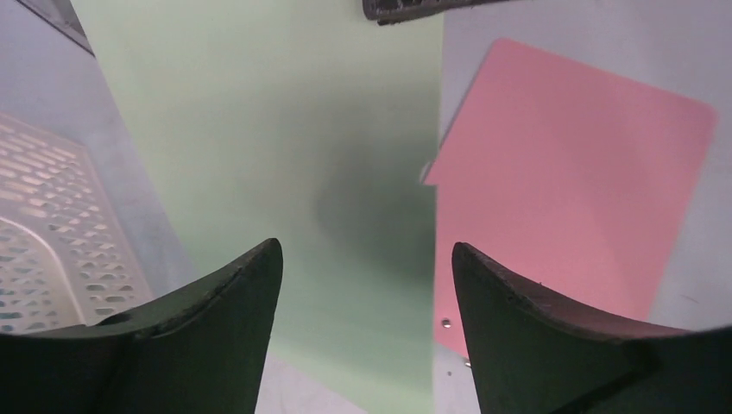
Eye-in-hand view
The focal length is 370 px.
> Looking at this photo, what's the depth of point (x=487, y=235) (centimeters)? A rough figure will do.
34 centimeters.
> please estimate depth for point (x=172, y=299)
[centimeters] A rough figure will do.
9 centimeters.
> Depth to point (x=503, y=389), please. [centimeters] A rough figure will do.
10 centimeters.
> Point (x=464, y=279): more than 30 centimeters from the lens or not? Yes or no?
No.
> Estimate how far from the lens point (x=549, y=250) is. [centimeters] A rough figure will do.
33 centimeters.
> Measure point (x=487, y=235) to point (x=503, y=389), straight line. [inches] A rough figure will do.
10 inches.
